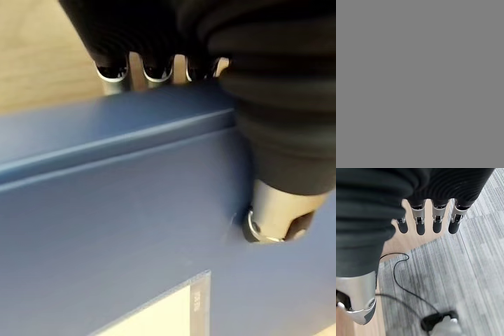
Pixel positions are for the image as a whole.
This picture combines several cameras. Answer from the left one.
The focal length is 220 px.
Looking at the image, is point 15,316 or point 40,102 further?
point 40,102

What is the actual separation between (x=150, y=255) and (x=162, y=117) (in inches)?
2.23

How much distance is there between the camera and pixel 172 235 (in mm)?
89

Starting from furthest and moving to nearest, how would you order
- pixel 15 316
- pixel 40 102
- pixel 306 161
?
pixel 40 102
pixel 15 316
pixel 306 161

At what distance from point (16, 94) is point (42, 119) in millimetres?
78

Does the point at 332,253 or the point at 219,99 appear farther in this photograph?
the point at 332,253

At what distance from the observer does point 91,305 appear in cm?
9.2

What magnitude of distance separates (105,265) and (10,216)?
0.04m

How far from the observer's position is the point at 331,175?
0.06m

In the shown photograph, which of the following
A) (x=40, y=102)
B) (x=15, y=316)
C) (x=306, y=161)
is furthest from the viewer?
(x=40, y=102)

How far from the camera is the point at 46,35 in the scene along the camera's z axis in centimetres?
12.4

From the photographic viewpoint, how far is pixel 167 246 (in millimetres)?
91

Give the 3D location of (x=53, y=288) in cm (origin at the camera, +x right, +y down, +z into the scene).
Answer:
(-4.3, 4.5, 8.3)

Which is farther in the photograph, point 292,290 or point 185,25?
point 292,290

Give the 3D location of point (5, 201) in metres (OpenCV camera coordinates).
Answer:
(-0.044, 0.009, 0.063)

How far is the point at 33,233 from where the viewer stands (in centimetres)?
7.0

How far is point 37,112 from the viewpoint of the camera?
0.07 meters

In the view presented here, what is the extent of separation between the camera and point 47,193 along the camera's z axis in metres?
0.07

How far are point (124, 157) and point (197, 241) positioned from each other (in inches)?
2.06

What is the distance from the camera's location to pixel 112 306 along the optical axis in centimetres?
9.6

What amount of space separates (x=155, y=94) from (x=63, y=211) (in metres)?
0.05

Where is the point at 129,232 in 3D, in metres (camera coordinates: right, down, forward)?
(-0.014, 0.024, 0.082)

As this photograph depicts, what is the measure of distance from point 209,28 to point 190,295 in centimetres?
11.3
